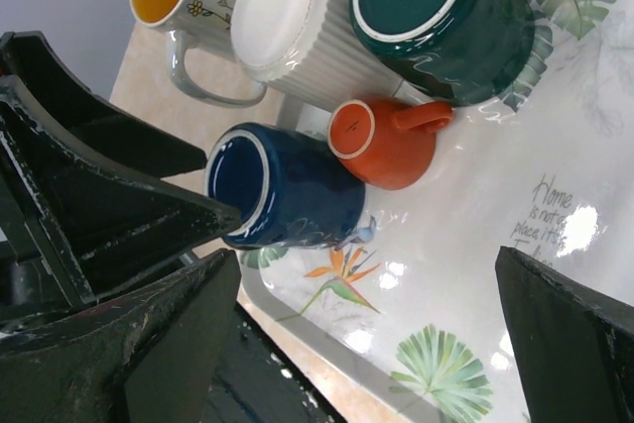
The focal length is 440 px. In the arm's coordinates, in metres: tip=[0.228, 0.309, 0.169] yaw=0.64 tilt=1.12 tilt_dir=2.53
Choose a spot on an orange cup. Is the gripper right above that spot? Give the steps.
Orange cup: at (382, 132)
Spot straight below the gripper: (499, 262)
Gap right in the image ≈ -0.053 m
Gap up in the image ≈ 0.078 m
Image right, in the arm's axes = (cos(yaw), sin(yaw)) = (cos(0.64), sin(0.64)) = (0.802, 0.597)
Image up, in the arm's axes = (-sin(yaw), cos(yaw)) = (-0.597, 0.802)
Move = gap right · image right + gap up · image up = -0.053 · (0.802, 0.597) + 0.078 · (-0.597, 0.802) = (-0.089, 0.031) m
Goal = tip + move = (0.228, 0.309) + (-0.089, 0.031) = (0.139, 0.340) m
Distance to move = √((-0.089)² + 0.031²) = 0.094 m
Lined up (within 0.02 m)? 0.094 ≥ 0.02, so no
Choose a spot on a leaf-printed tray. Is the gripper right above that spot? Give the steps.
Leaf-printed tray: at (622, 171)
Spot straight below the gripper: (499, 262)
Gap right in the image ≈ 0.072 m
Gap up in the image ≈ 0.050 m
Image right, in the arm's axes = (cos(yaw), sin(yaw)) = (cos(0.64), sin(0.64)) = (0.802, 0.597)
Image up, in the arm's axes = (-sin(yaw), cos(yaw)) = (-0.597, 0.802)
Move = gap right · image right + gap up · image up = 0.072 · (0.802, 0.597) + 0.050 · (-0.597, 0.802) = (0.028, 0.083) m
Goal = tip + move = (0.228, 0.309) + (0.028, 0.083) = (0.256, 0.392) m
Distance to move = √(0.028² + 0.083²) = 0.088 m
Lined up (within 0.02 m)? 0.088 ≥ 0.02, so no
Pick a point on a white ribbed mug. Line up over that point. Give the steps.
White ribbed mug: at (301, 55)
Spot straight below the gripper: (499, 262)
Gap right in the image ≈ -0.082 m
Gap up in the image ≈ 0.118 m
Image right, in the arm's axes = (cos(yaw), sin(yaw)) = (cos(0.64), sin(0.64)) = (0.802, 0.597)
Image up, in the arm's axes = (-sin(yaw), cos(yaw)) = (-0.597, 0.802)
Move = gap right · image right + gap up · image up = -0.082 · (0.802, 0.597) + 0.118 · (-0.597, 0.802) = (-0.136, 0.046) m
Goal = tip + move = (0.228, 0.309) + (-0.136, 0.046) = (0.092, 0.355) m
Distance to move = √((-0.136)² + 0.046²) = 0.144 m
Already lined up (within 0.02 m)? 0.144 ≥ 0.02, so no
